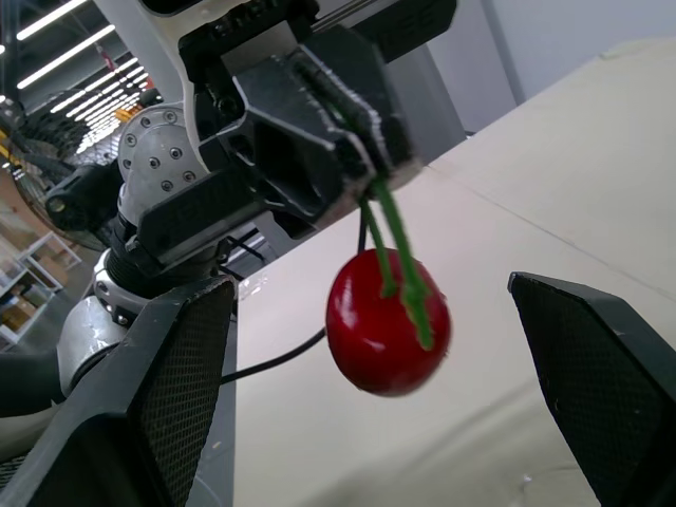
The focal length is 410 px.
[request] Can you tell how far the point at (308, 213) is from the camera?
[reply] Approximately 8.6cm
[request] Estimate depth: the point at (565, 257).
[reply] Approximately 38.3cm
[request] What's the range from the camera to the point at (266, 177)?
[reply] Approximately 10.3cm
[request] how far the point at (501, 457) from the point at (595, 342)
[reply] Approximately 24.7cm
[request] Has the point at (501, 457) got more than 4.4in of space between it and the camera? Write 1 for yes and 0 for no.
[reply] 1
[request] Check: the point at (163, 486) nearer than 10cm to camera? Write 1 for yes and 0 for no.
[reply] 1
